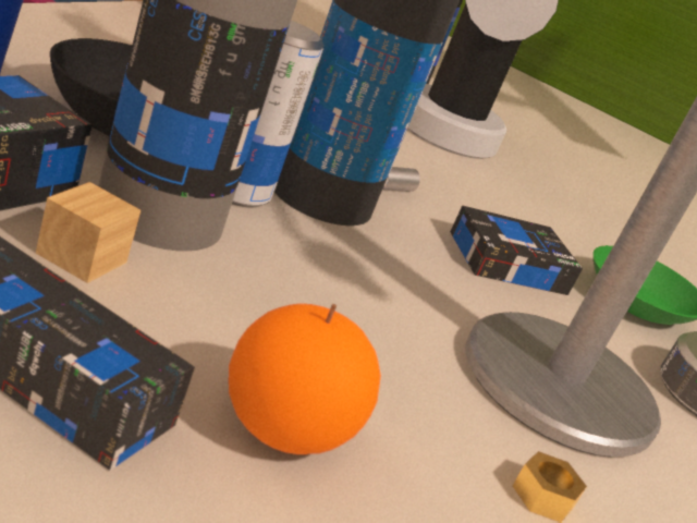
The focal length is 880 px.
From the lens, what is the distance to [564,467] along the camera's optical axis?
1.593 ft

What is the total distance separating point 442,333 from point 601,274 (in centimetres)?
11.6

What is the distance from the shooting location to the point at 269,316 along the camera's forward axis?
431mm

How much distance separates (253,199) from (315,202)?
2.03 inches

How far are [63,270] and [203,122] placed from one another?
0.391ft

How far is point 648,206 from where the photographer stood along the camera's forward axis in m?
0.523

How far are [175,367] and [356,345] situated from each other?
8.6 cm

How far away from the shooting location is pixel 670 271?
0.793 m

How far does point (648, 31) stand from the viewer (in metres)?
1.325

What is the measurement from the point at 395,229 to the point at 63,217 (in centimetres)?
30.0

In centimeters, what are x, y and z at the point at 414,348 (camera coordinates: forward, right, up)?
(57.4, 4.3, -5.7)

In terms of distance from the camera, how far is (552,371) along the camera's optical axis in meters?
0.582

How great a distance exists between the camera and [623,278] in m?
0.540

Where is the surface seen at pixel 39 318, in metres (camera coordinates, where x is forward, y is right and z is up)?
(0.406, -0.141, -0.026)

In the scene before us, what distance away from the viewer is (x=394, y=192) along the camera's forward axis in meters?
0.793

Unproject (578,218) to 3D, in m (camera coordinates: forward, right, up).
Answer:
(0.908, 0.239, 0.045)

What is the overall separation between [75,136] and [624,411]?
1.293 feet

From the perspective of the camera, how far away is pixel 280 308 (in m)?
0.436
